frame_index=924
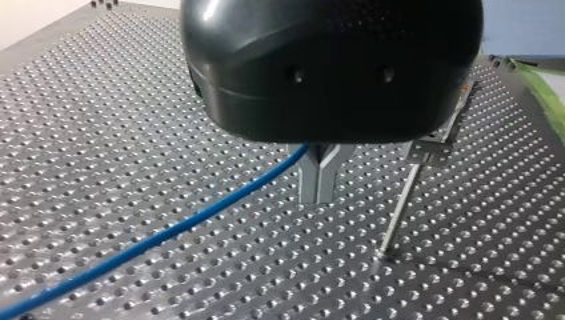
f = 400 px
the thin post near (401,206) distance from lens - 31.8 centimetres
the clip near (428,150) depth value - 27.7 centimetres
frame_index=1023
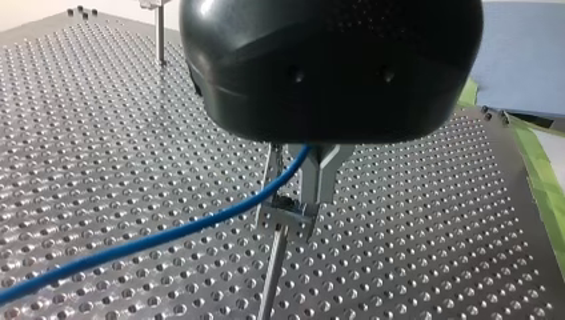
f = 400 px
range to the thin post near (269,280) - 24.7 centimetres
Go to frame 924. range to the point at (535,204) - 43.4 centimetres
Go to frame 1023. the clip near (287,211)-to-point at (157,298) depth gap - 8.9 centimetres
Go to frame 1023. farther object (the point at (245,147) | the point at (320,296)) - The point at (245,147)
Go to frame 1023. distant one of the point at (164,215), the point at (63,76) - The point at (63,76)
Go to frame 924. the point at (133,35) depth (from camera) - 67.8 centimetres
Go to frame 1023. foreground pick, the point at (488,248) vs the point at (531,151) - The point at (488,248)
